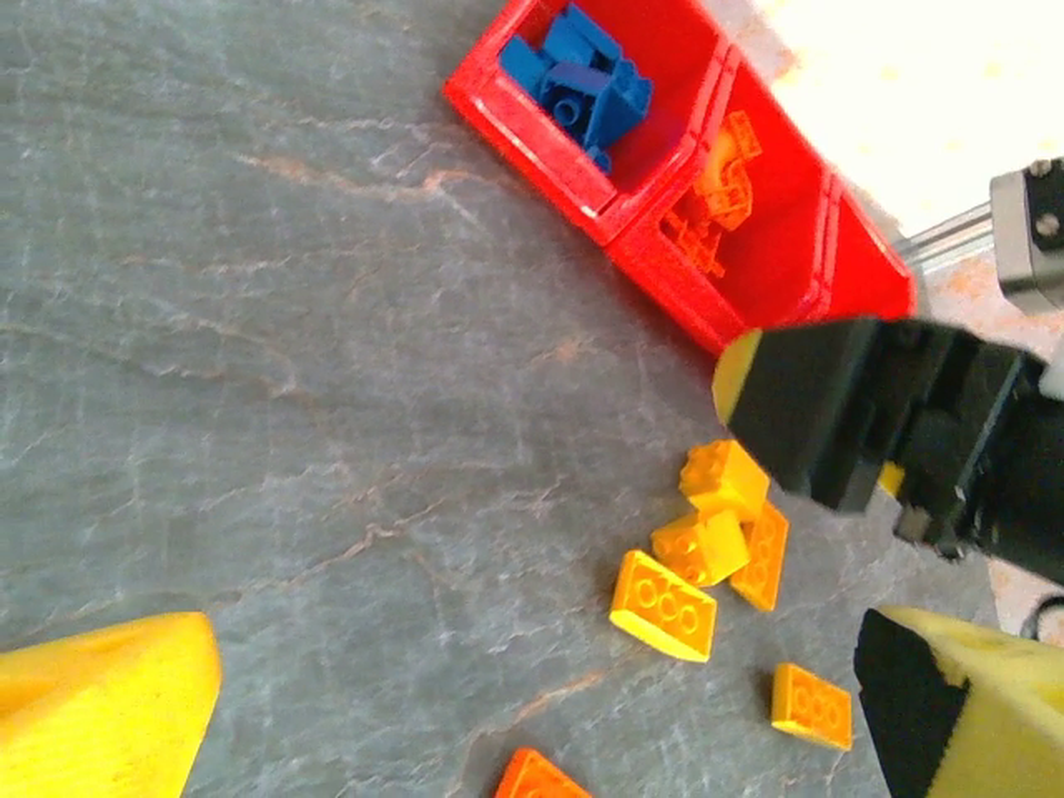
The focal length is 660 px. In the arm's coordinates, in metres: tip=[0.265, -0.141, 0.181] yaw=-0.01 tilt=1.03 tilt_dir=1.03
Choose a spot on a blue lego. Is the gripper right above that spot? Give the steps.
Blue lego: at (582, 78)
Where the gripper would land: (208, 654)
Gap right in the image ≈ 0.129 m
Gap up in the image ≈ 0.293 m
Image right, in the arm's axes = (cos(yaw), sin(yaw)) = (cos(-0.01), sin(-0.01)) = (1.000, -0.010)
Image up, in the arm's axes = (-sin(yaw), cos(yaw)) = (0.010, 1.000)
Move = gap right × image right + gap up × image up = 0.129 × (1.000, -0.010) + 0.293 × (0.010, 1.000) = (0.132, 0.292) m
Goal = tip + move = (0.265, -0.141) + (0.132, 0.292) = (0.397, 0.151) m
Length of the move = √(0.132² + 0.292²) = 0.320 m
Lined up (within 0.02 m)? 0.320 ≥ 0.02, so no
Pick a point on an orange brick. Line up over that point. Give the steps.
Orange brick: at (755, 582)
Where the gripper would land: (208, 654)
Gap right in the image ≈ 0.295 m
Gap up in the image ≈ 0.041 m
Image right, in the arm's axes = (cos(yaw), sin(yaw)) = (cos(-0.01), sin(-0.01)) = (1.000, -0.010)
Image up, in the arm's axes = (-sin(yaw), cos(yaw)) = (0.010, 1.000)
Move = gap right × image right + gap up × image up = 0.295 × (1.000, -0.010) + 0.041 × (0.010, 1.000) = (0.295, 0.038) m
Goal = tip + move = (0.265, -0.141) + (0.295, 0.038) = (0.560, -0.103) m
Length of the move = √(0.295² + 0.038²) = 0.297 m
Lined up to begin with (within 0.02 m)? 0.297 ≥ 0.02, so no
